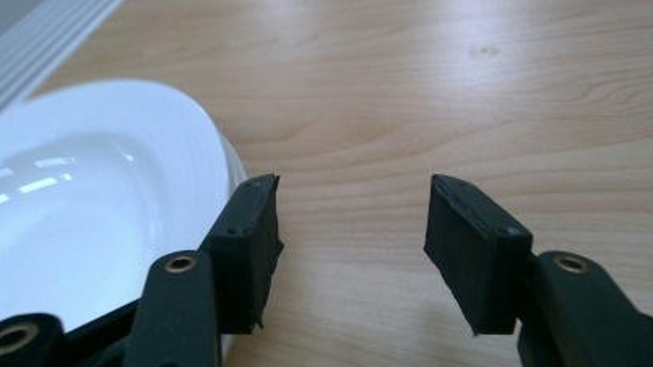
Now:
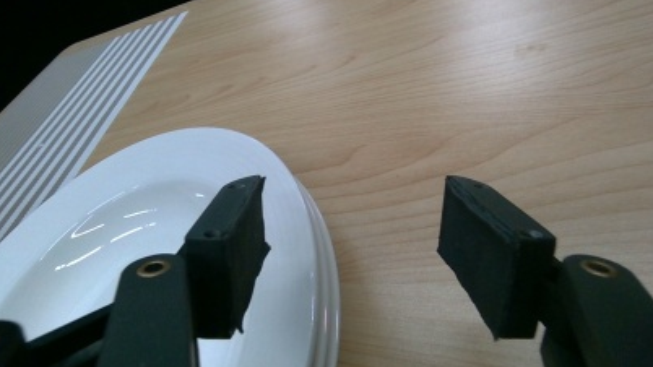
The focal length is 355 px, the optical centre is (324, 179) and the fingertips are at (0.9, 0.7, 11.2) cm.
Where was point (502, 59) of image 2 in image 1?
[457, 57]
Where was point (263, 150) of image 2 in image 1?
[205, 118]
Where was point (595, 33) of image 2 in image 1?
[543, 45]
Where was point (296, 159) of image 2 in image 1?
[240, 130]
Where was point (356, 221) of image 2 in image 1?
[289, 197]
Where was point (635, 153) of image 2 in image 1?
[556, 160]
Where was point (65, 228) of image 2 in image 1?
out of view
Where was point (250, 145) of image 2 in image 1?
[194, 111]
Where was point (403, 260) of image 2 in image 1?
[329, 239]
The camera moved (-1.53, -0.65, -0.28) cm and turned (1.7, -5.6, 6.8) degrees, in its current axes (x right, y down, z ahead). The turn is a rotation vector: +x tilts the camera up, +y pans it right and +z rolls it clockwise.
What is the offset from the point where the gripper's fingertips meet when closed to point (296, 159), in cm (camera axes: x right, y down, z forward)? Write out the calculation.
Match in image 1: (240, 130)
Lens distortion: small
With the camera's turn undone = (240, 130) rotated by (-1.7, 5.6, -6.8) degrees = (272, 150)
Shift in x = 272 - 296 = -24 px
Pixels from centre = 272 - 324 = -52 px
Depth = (focal length * move right - pixels from centre * move ahead) / shift = (355 * (-1.53) - (-52) * (-0.28)) / (-24) = (-543.15 - 14.56) / (-24) = -557.71 / (-24) = 23.2 cm
Right of the camera = (x - centre x) * depth / focal length = (296 - 324) * 23.2 / 355 = -1.8 cm
Down from the camera = (y - centre y) * depth / focal length = (159 - 179) * 23.2 / 355 = -1.3 cm
Offset = (right, down, depth) - fingertips = (-1.8, -1.3, 23.2) - (0.9, 0.7, 11.2) = (-2.7, -2.0, 12.0) cm
Between the fingers? no
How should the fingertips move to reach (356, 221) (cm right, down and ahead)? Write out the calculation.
Match in image 1: (289, 197)
Lens distortion: small
With the camera's turn undone = (289, 197) rotated by (-1.7, 5.6, -6.8) degrees = (327, 209)
Shift in x = 327 - 356 = -29 px
Pixels from centre = 327 - 324 = 3 px
Depth = (focal length * move right - pixels from centre * move ahead) / shift = (355 * (-1.53) - 3 * (-0.28)) / (-29) = (-543.15 - (-0.84)) / (-29) = -542.31 / (-29) = 18.7 cm
Right of the camera = (x - centre x) * depth / focal length = (356 - 324) * 18.7 / 355 = 1.7 cm
Down from the camera = (y - centre y) * depth / focal length = (221 - 179) * 18.7 / 355 = 2.2 cm
Offset = (right, down, depth) - fingertips = (1.7, 2.2, 18.7) - (0.9, 0.7, 11.2) = (0.8, 1.5, 7.5) cm
Between the fingers? no
